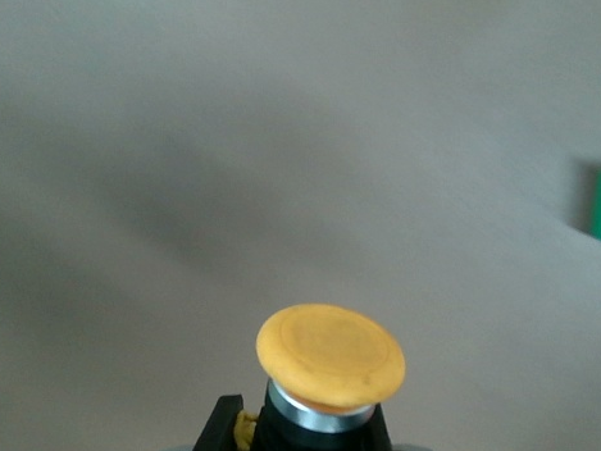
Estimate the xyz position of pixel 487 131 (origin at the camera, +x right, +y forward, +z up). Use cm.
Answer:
(13.6, 35.5, 6.9)

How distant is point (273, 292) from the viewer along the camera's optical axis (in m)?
0.400

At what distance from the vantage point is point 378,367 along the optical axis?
0.125m

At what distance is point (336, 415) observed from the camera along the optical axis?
0.121 metres

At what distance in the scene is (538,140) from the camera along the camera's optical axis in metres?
0.350

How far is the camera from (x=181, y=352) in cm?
42.1

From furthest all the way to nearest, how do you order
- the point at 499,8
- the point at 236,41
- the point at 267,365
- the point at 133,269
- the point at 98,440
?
the point at 98,440 > the point at 133,269 > the point at 236,41 > the point at 499,8 > the point at 267,365

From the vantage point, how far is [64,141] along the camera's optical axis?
0.407 metres

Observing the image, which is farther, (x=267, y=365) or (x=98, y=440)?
(x=98, y=440)

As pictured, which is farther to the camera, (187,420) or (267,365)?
(187,420)

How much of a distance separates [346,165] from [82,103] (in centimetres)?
21.2

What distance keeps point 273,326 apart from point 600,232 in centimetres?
30.2

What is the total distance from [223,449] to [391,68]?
11.78 inches

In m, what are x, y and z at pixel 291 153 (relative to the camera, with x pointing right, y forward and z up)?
(-0.006, 0.380, 0.055)

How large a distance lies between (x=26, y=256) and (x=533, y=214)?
1.349ft

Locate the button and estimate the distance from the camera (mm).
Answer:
(329,361), 124 mm

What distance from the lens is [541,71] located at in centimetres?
34.2

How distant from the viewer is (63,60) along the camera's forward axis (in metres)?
0.396

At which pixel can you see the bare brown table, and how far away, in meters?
[174, 122], 0.390 meters
